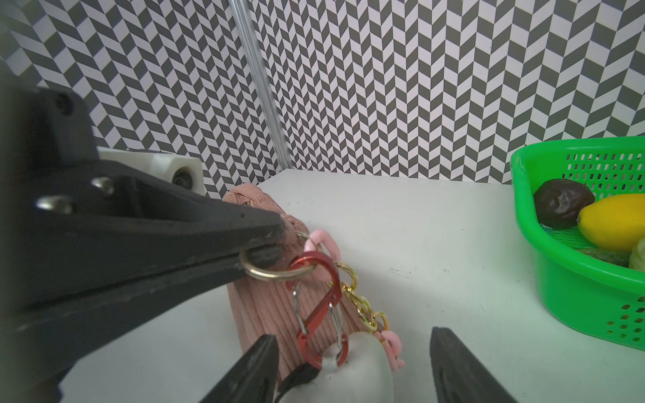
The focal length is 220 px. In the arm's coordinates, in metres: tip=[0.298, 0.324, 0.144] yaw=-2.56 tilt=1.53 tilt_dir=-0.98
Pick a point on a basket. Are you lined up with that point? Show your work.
Basket: pixel (592, 293)
Where the gripper would land if lowered straight down: below the picture
Error right in the picture ≈ 0.179 m
Error up in the picture ≈ 0.061 m
Picture right, in the arm's axes = (cos(yaw), sin(yaw)) = (cos(-2.56), sin(-2.56)) = (-0.836, -0.549)
Picture up, in the arm's axes = (-sin(yaw), cos(yaw)) = (0.549, -0.836)
Move = error right · picture right + error up · picture up = 0.179 · (-0.836, -0.549) + 0.061 · (0.549, -0.836) = (-0.116, -0.149) m
Target = tip + move = (0.298, 0.324) + (-0.116, -0.149) = (0.182, 0.175) m
Distance to move = √((-0.116)² + (-0.149)²) = 0.189 m
Lined up (within 0.02 m)? 0.189 ≥ 0.02, so no
